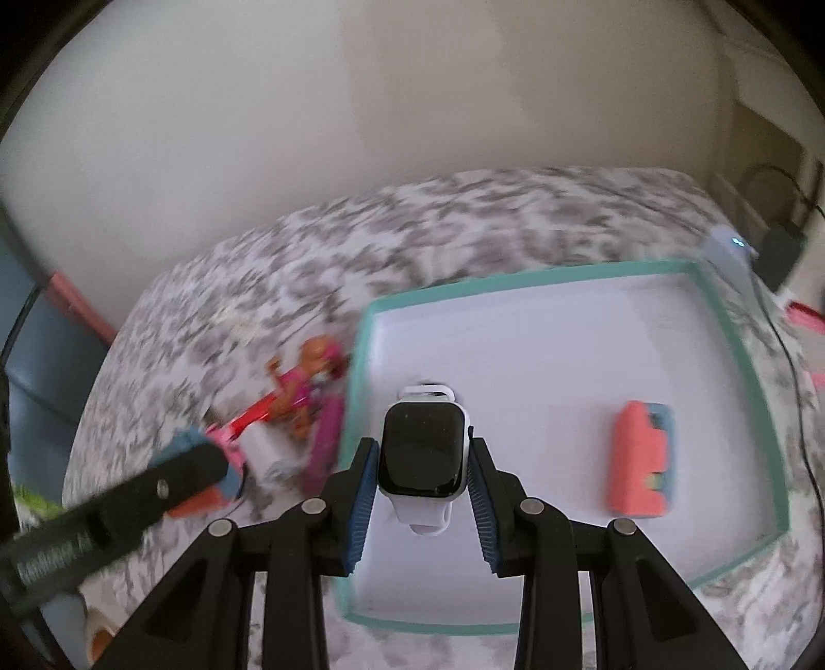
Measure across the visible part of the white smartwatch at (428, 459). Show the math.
Actual size: about 3.0 cm
Edges: (380, 455), (466, 463)
Size in pixels = sqrt((466 - 380)^2 + (463 - 455)^2) = 86 px
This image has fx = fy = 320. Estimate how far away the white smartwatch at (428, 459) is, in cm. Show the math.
Depth = focal length * actual size / size in pixels = 320 * 3.0 / 86 = 11.2 cm
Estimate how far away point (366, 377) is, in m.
0.229
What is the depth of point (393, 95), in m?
0.333
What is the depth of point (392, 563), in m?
0.168
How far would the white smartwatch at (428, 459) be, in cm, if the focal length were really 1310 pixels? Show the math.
Depth = focal length * actual size / size in pixels = 1310 * 3.0 / 86 = 45.7 cm
